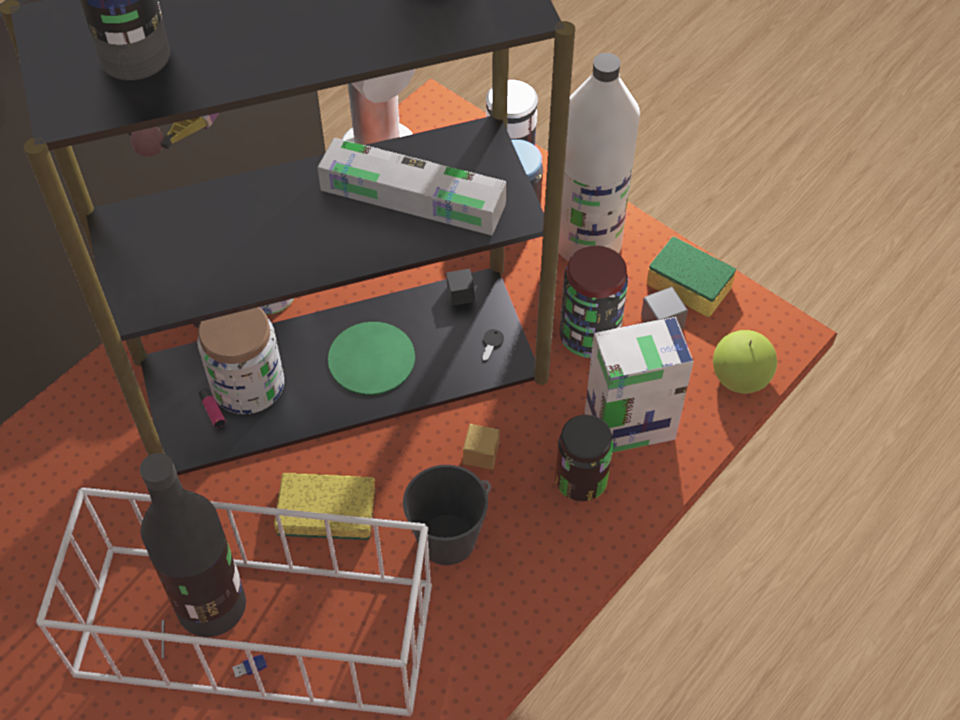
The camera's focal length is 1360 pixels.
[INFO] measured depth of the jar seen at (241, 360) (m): 1.51
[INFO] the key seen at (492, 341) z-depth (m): 1.65
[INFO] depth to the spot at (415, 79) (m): 3.08
